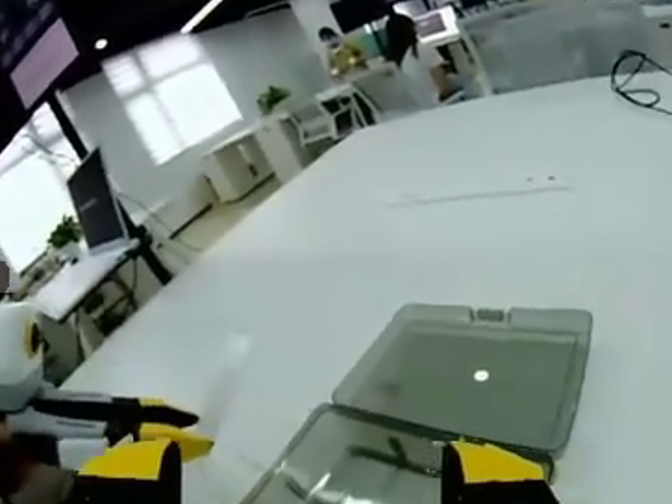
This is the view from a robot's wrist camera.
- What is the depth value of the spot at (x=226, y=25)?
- The depth is 522.2 centimeters.
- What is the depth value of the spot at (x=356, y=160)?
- The depth is 96.0 centimeters.
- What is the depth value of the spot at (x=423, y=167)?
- The depth is 71.1 centimeters.
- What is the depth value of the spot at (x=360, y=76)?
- The depth is 212.2 centimeters.
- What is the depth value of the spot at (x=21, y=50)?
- The depth is 58.9 centimeters.
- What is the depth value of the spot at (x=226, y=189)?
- The depth is 480.7 centimeters.
